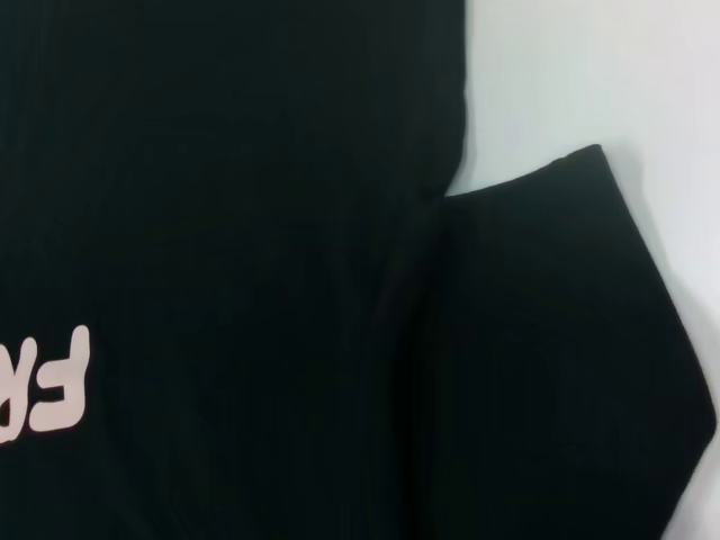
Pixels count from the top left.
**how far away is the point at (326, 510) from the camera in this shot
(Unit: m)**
Its depth is about 0.23 m.

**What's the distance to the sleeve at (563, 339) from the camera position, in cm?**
The camera is 22 cm from the sleeve at (563, 339).

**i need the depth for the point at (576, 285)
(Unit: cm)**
I'd say 22 cm.

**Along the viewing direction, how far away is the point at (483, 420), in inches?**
9 in or so.

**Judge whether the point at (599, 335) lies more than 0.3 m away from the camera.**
no

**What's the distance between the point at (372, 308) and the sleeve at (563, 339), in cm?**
About 7 cm apart.

